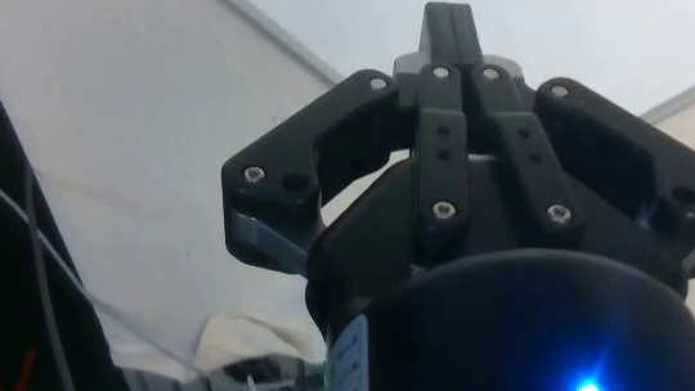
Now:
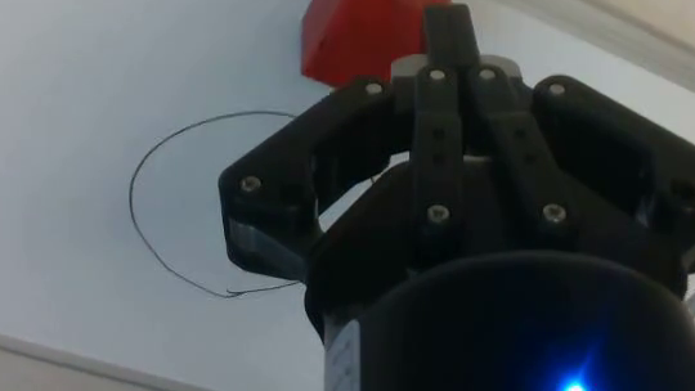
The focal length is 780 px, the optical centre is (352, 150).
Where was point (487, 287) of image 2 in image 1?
on the gripper
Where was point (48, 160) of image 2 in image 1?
out of view
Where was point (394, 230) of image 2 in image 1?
moved
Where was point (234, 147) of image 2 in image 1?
out of view
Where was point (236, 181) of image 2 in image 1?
moved
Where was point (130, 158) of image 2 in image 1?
out of view
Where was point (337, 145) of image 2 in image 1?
moved
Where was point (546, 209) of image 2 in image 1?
moved
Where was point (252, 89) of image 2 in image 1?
out of view
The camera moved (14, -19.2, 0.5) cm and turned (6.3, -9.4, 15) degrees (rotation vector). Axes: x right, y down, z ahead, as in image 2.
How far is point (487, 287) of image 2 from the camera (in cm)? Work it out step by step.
In image 1: it moves with the camera, so can't triangulate
Depth ≈ 11.7 cm
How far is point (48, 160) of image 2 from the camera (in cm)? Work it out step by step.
In image 1: out of view, so can't triangulate
Depth ≈ 42.8 cm
